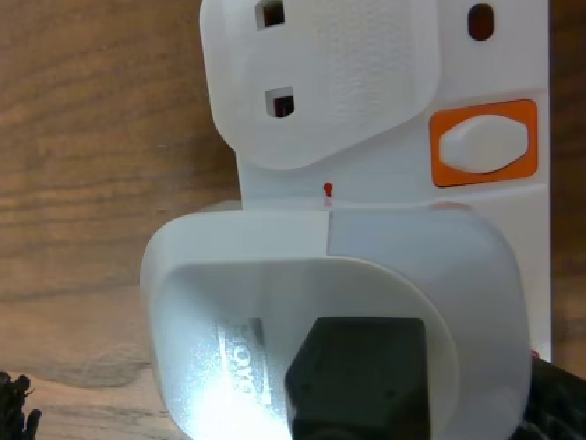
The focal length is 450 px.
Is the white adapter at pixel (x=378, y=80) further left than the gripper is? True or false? false
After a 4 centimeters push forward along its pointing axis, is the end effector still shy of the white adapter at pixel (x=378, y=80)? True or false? false
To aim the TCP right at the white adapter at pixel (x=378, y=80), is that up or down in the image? up
